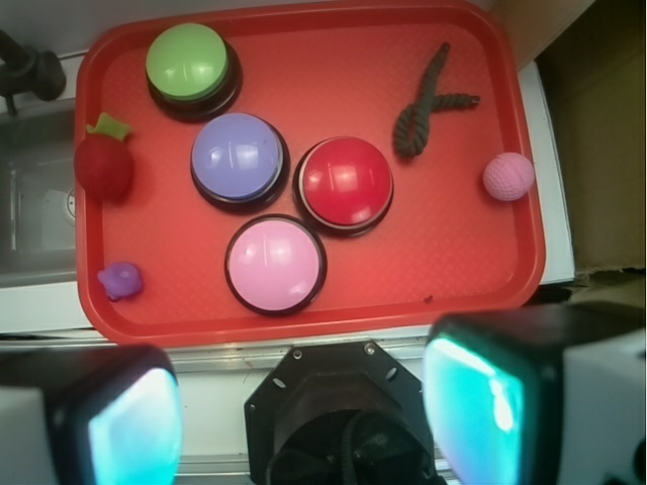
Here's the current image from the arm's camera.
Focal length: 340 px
Input: Point to a pale green button, then give the depth in centimetres.
Output: <189, 66>, 29 cm
Input: What's the 3D distance the spot at pixel <501, 190> to the spot at pixel <218, 291> (centimetres)? A rough figure will do. Number only.
Output: 26
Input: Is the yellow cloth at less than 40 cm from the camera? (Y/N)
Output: not visible
